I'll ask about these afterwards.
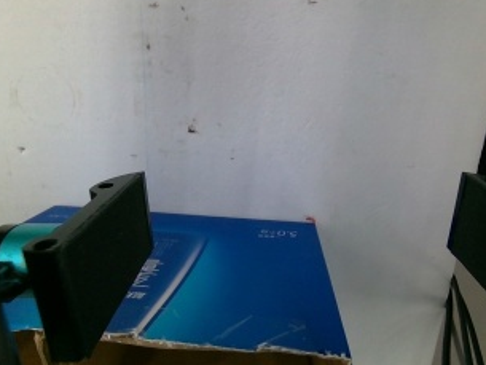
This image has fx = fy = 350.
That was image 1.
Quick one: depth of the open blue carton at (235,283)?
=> 224 mm
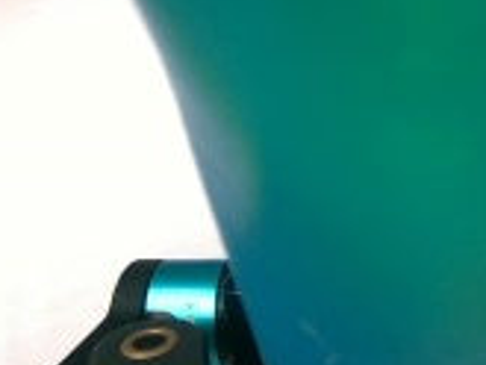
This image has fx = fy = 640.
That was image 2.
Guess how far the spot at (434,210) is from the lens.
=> 43 mm
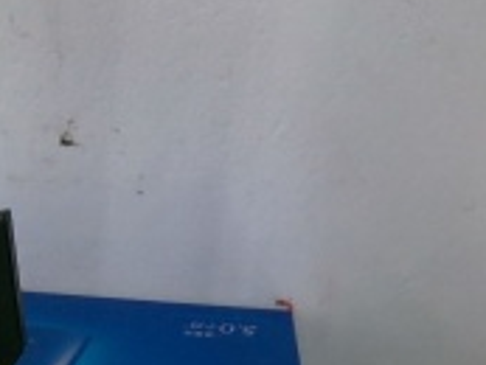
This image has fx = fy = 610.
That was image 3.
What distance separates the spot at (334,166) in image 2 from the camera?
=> 45 mm
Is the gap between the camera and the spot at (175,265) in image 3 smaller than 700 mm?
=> yes
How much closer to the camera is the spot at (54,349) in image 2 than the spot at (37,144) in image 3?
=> 84 mm
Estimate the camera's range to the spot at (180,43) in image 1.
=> 288 mm
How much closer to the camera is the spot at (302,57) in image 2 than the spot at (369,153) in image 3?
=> 257 mm
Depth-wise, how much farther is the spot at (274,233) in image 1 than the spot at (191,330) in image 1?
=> 117 mm
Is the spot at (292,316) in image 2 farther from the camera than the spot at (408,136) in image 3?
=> no
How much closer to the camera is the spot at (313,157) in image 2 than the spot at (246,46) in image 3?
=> 243 mm
